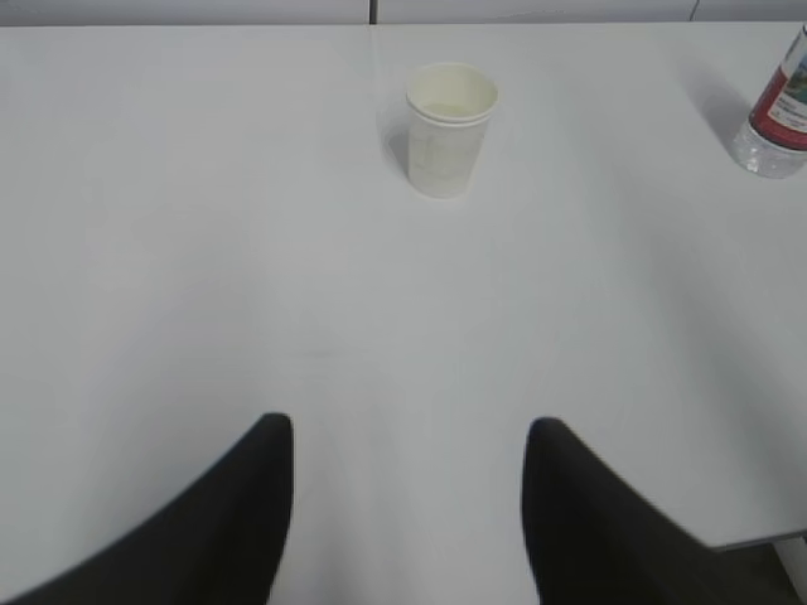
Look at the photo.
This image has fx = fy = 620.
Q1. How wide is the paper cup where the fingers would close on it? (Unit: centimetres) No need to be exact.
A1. roughly 6 cm

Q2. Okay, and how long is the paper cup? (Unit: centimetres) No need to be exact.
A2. roughly 10 cm

